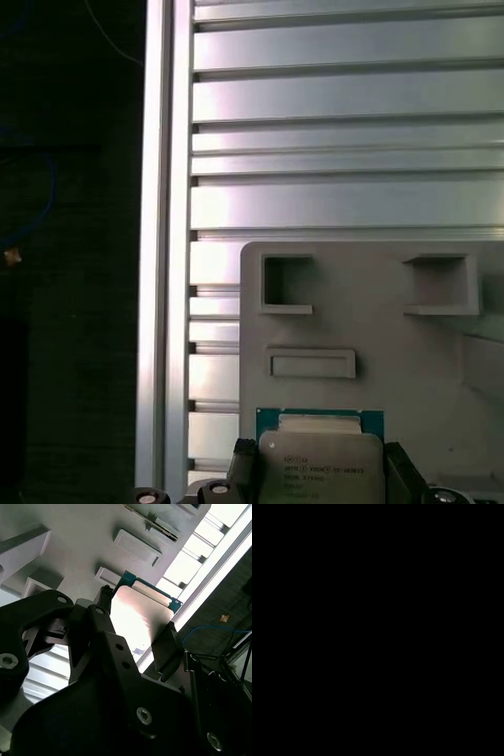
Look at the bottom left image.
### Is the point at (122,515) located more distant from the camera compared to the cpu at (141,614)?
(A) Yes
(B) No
(A) Yes

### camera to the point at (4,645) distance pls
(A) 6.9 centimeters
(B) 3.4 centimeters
(A) 6.9 centimeters

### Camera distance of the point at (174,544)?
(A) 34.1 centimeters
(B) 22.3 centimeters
(B) 22.3 centimeters

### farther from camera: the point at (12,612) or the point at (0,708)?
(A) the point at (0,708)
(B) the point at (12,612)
(B) the point at (12,612)

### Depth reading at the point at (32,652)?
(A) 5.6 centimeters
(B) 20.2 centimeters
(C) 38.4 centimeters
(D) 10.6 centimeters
(D) 10.6 centimeters

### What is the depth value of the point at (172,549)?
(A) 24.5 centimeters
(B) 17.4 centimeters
(A) 24.5 centimeters

